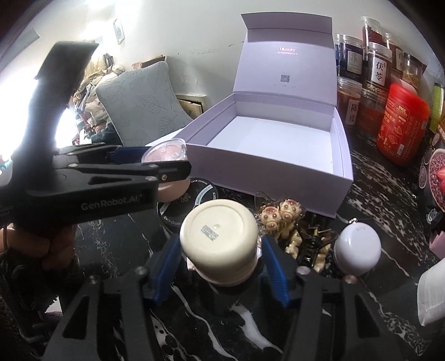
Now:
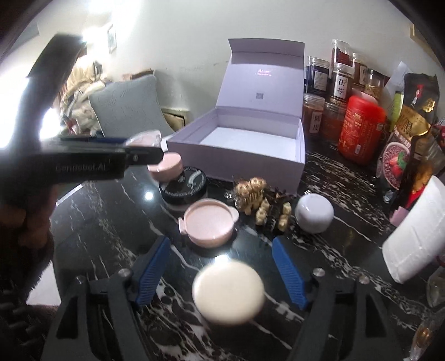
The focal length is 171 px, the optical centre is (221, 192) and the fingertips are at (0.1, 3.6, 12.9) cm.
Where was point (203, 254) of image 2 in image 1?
[212, 301]
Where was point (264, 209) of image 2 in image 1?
[295, 245]
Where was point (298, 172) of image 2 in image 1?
[342, 190]
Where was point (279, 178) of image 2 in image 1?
[316, 195]
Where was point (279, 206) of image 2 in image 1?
[317, 247]
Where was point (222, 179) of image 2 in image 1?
[242, 191]
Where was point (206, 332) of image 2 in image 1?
out of view
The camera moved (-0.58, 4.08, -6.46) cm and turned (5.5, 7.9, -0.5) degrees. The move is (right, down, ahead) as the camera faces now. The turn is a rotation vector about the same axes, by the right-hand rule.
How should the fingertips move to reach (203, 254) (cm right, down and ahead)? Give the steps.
In image 1: (212, 301)
Lens distortion: too large to triangulate
Depth ≈ 18.4 cm
Right of the camera ≈ -2.0 cm
Down from the camera ≈ 7.0 cm
From the fingertips = (right, down, depth) - fingertips = (-2.0, 7.0, 18.4) - (0.1, 3.6, 12.9) = (-2.1, 3.4, 5.5) cm
If I closed now, would that point be between the fingertips? no
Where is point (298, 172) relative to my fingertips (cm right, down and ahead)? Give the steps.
In image 1: (342, 190)
Lens distortion: large, but it mostly cancels out here
Corrected for the turn = (342, 190) rotated by (-5.5, -7.9, 0.5) degrees = (310, 207)
Shift in y = 207 - 172 = 35 px
Pixels from centre = 207 - 192 = 15 px
Depth = (focal length × move down - pixels from centre × move ahead) / shift = (171 × 4.08 - 15 × (-6.46)) / 35 = (697.68 - (-96.9)) / 35 = 794.58 / 35 = 22.7 cm
Right of the camera ≈ 11.1 cm
Down from the camera ≈ -2.9 cm
From the fingertips = (right, down, depth) - fingertips = (11.1, -2.9, 22.7) - (0.1, 3.6, 12.9) = (11.0, -6.5, 9.8) cm
If I closed now, would that point be between the fingertips? no
